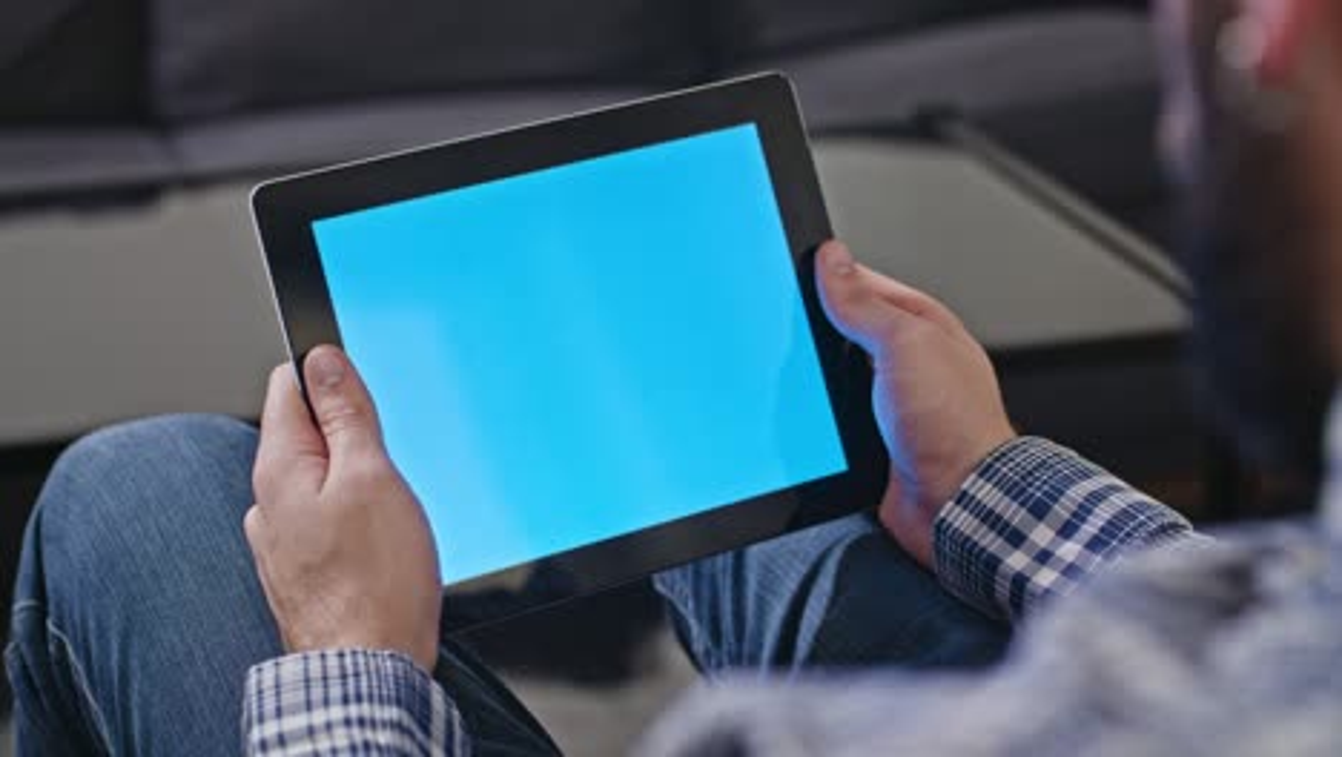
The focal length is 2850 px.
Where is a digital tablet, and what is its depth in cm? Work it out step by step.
Location: (592, 334)
Opposite edges: (265, 242), (867, 414)
Apparent span = √((867 - 265)² + (414 - 242)²) = 626 px
True span ≈ 27.0 cm
Distance from the camera = focal length × true span / apparent span = 2850 × 27.0 / 626 = 122.9 cm
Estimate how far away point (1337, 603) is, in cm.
84.6
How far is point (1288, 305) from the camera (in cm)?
86.0
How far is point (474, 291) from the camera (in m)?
1.22
